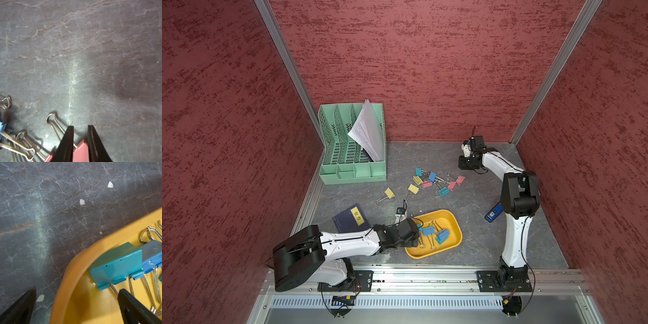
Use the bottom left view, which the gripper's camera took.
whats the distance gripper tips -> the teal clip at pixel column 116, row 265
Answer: ~4.9 centimeters
